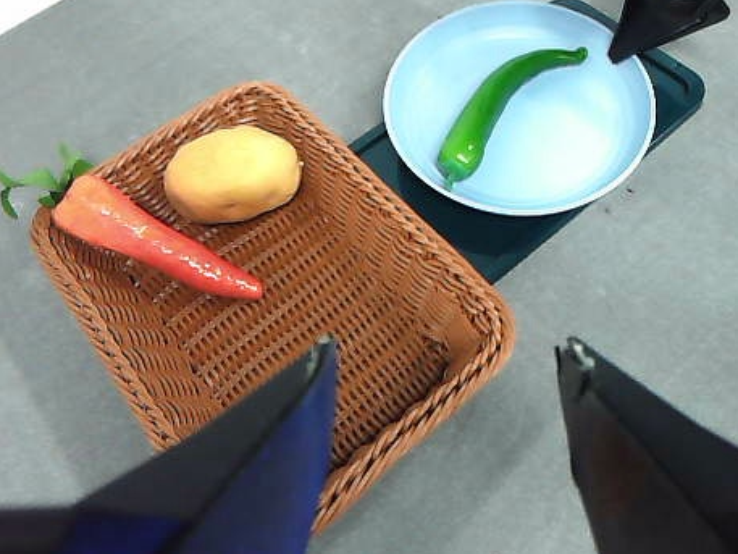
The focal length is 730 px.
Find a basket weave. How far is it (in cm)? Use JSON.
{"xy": [349, 264], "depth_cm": 50.8}
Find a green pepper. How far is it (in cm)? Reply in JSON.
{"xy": [461, 154], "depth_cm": 52.8}
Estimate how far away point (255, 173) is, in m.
0.491
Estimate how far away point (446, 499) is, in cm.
43.0
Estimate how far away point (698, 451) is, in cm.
8.9
